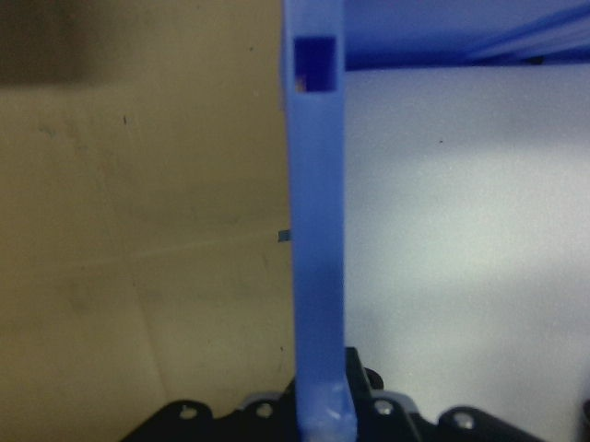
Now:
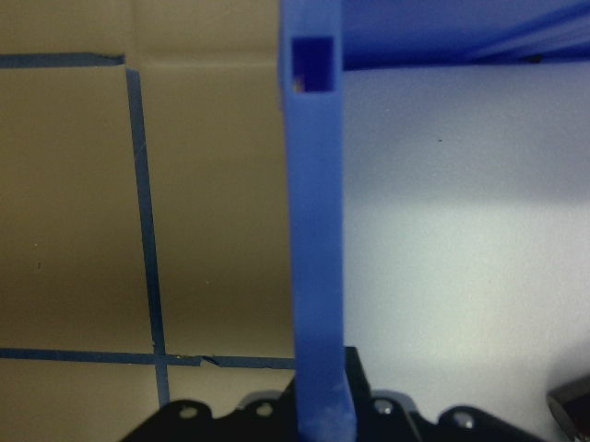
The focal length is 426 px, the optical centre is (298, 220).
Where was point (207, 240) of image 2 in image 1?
out of view
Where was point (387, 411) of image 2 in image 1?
on the gripper
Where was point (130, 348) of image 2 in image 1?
out of view
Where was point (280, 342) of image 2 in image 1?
out of view
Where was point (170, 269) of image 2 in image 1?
out of view
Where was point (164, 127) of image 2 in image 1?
out of view
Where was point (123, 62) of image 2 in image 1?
out of view
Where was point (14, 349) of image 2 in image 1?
out of view
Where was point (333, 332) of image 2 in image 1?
moved
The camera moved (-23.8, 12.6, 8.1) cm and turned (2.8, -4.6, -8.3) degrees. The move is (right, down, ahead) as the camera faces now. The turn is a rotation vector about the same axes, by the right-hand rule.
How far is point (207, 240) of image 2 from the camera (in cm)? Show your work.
In image 1: out of view, so can't triangulate
Estimated depth ≈ 33.1 cm
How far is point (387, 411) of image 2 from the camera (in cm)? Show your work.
In image 1: it moves with the camera, so can't triangulate
Estimated depth ≈ 11.1 cm
